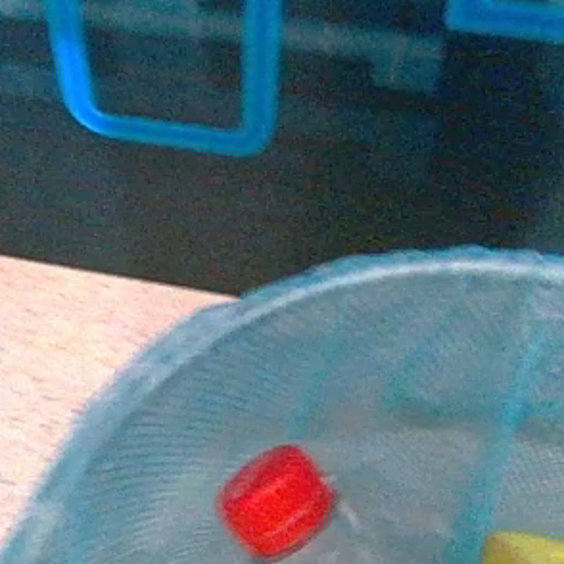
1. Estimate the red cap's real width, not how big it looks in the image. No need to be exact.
Approximately 29 mm.
